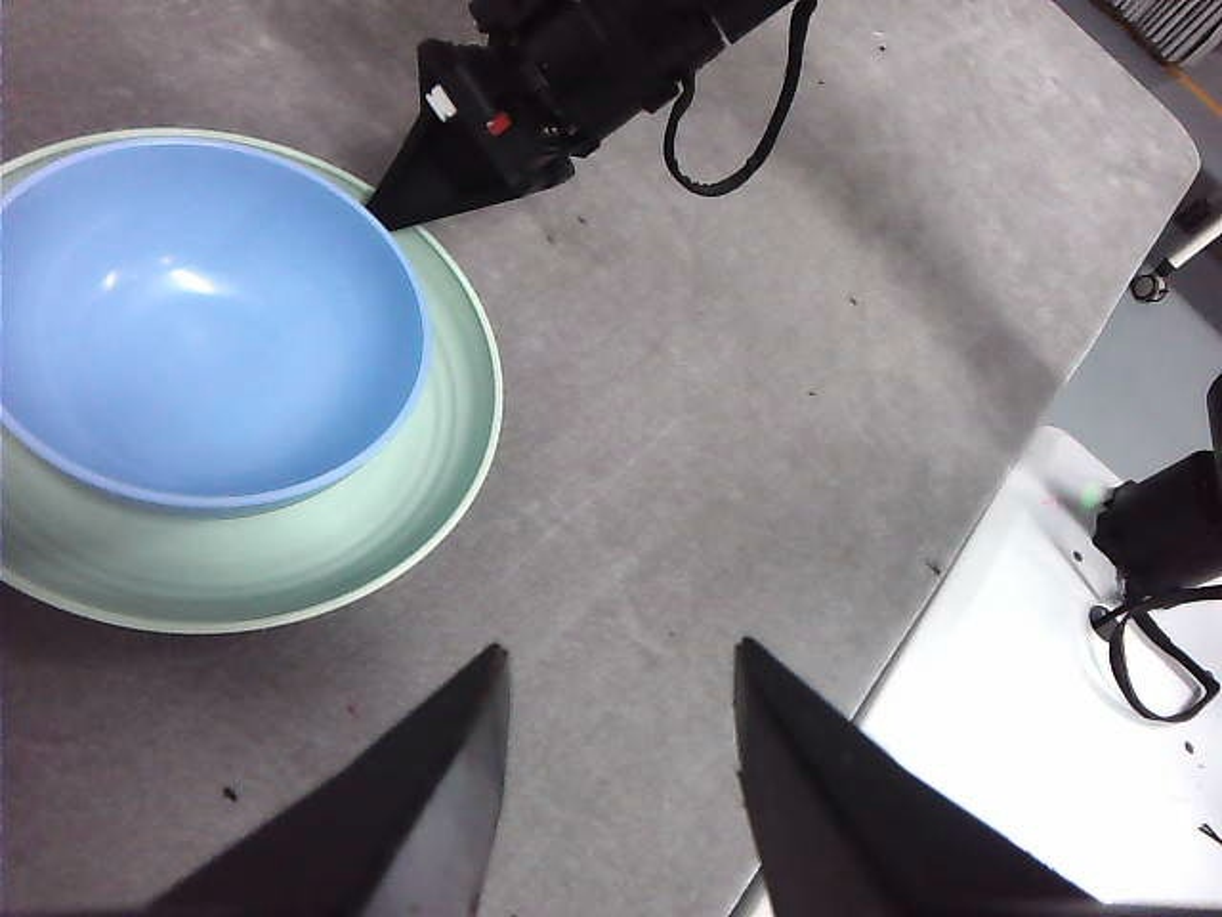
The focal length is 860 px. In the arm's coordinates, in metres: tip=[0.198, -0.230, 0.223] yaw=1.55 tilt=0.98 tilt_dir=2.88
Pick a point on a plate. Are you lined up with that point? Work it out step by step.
Plate: pixel (104, 558)
Going straight down, the gripper lands at: (423, 876)
Offset right in the picture ≈ -0.113 m
Offset up in the picture ≈ 0.082 m
Picture right, in the arm's axes = (cos(yaw), sin(yaw)) = (cos(1.55), sin(1.55)) = (0.021, 1.000)
Picture up, in the arm's axes = (-sin(yaw), cos(yaw)) = (-1.000, 0.021)
Move = offset right × picture right + offset up × picture up = -0.113 × (0.021, 1.000) + 0.082 × (-1.000, 0.021) = (-0.084, -0.111) m
Target = tip + move = (0.198, -0.230) + (-0.084, -0.111) = (0.114, -0.341) m
Distance to move = √((-0.084)² + (-0.111)²) = 0.139 m
Lined up (within 0.02 m)? 0.139 ≥ 0.02, so no
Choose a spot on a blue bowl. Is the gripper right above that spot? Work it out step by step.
Blue bowl: pixel (214, 333)
Going straight down, the gripper lands at: (423, 876)
Offset right in the picture ≈ -0.103 m
Offset up in the picture ≈ 0.174 m
Picture right, in the arm's axes = (cos(yaw), sin(yaw)) = (cos(1.55), sin(1.55)) = (0.021, 1.000)
Picture up, in the arm's axes = (-sin(yaw), cos(yaw)) = (-1.000, 0.021)
Move = offset right × picture right + offset up × picture up = -0.103 × (0.021, 1.000) + 0.174 × (-1.000, 0.021) = (-0.176, -0.099) m
Target = tip + move = (0.198, -0.230) + (-0.176, -0.099) = (0.022, -0.329) m
Distance to move = √((-0.176)² + (-0.099)²) = 0.202 m
Lined up (within 0.02 m)? 0.202 ≥ 0.02, so no
